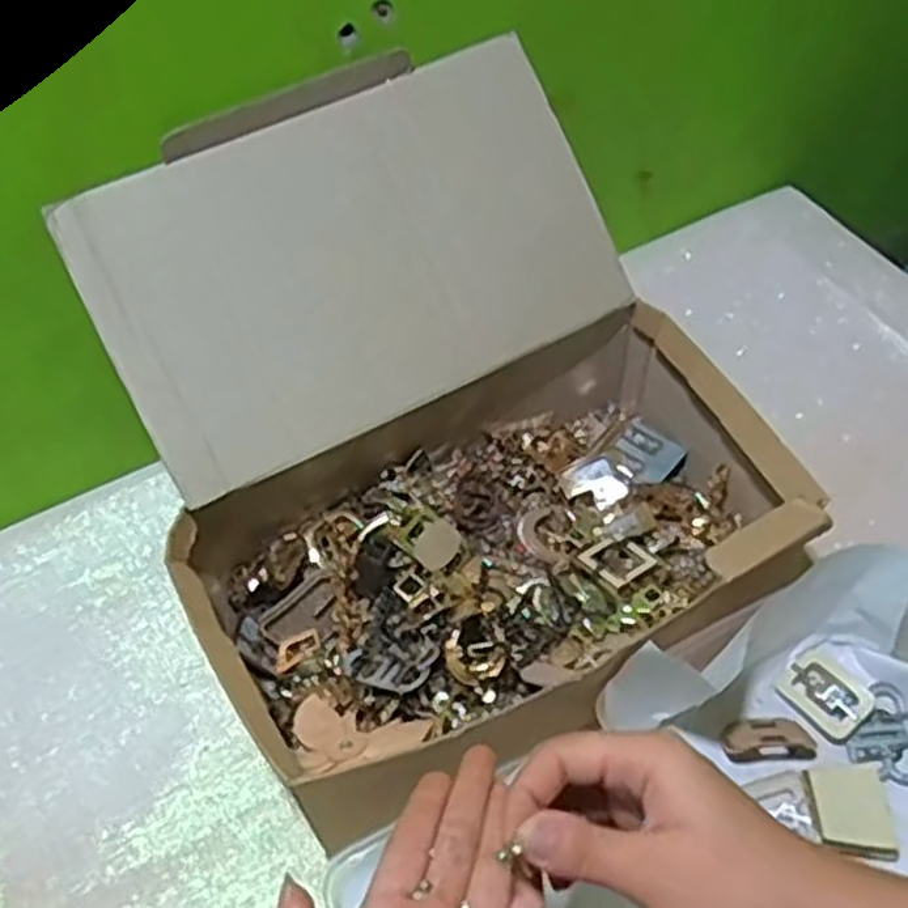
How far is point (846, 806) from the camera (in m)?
0.51
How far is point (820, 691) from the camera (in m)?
0.55
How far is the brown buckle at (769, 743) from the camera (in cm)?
54.1
